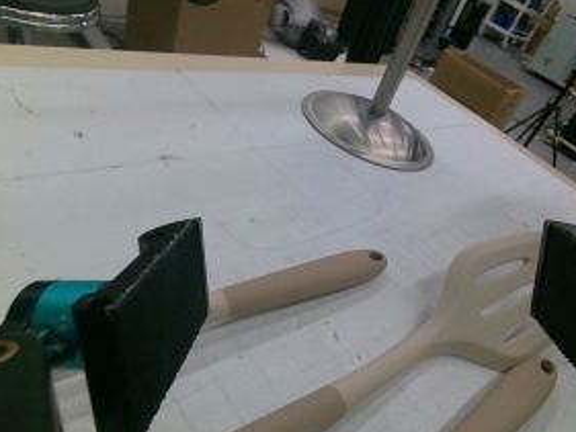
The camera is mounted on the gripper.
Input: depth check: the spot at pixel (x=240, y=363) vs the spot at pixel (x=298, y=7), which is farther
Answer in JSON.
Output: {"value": "spot at pixel (x=298, y=7)"}
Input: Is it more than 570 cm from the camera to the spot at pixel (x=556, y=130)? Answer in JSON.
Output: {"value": false}
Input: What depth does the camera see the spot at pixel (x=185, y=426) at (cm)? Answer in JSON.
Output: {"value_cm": 17.9}
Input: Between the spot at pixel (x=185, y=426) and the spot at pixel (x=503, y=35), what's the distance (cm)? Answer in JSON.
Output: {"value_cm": 520.8}
